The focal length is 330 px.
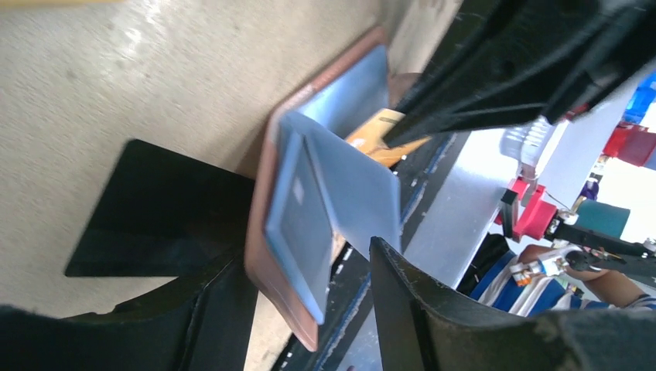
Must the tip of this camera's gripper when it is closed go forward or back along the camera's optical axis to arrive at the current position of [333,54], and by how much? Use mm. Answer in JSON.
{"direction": "forward", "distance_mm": 19}

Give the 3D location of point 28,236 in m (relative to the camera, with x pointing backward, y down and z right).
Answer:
(-0.100, 0.015, -0.093)

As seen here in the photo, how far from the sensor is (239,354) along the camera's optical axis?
0.106m

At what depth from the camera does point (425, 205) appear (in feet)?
1.155

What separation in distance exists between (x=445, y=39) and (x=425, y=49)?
0.097m

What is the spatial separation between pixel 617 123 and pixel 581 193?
51.9cm

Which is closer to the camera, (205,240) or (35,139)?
(35,139)

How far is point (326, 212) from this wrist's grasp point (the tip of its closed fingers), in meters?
0.037

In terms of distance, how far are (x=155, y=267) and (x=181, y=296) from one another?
0.072 meters

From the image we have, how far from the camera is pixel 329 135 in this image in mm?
145

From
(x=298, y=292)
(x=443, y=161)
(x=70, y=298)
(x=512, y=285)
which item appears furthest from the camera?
(x=512, y=285)

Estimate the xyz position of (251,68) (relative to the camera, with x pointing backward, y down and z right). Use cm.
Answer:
(-13.5, -4.9, -3.4)

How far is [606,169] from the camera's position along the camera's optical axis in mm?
2332

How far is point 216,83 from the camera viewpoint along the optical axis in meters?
0.126

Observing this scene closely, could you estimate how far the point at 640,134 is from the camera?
2113 millimetres

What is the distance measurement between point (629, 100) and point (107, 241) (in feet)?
9.831

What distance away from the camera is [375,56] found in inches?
7.43

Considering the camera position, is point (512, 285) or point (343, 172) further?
point (512, 285)

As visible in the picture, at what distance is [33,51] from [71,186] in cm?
4.0

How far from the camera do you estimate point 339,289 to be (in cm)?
28.1

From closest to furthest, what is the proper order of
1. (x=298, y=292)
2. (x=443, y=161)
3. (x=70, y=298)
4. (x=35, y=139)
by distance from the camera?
(x=35, y=139) < (x=70, y=298) < (x=298, y=292) < (x=443, y=161)

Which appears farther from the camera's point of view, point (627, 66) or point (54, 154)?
point (627, 66)

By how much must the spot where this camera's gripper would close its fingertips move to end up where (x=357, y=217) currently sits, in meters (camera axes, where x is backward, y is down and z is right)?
(-0.021, -0.009, 0.020)

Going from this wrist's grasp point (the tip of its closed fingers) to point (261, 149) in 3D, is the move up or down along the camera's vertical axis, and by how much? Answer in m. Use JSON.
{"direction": "up", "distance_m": 0.043}

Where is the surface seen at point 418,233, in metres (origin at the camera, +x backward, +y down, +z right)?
(-0.372, 0.050, 0.096)

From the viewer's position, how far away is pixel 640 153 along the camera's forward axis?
82.45 inches

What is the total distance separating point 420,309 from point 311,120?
102mm
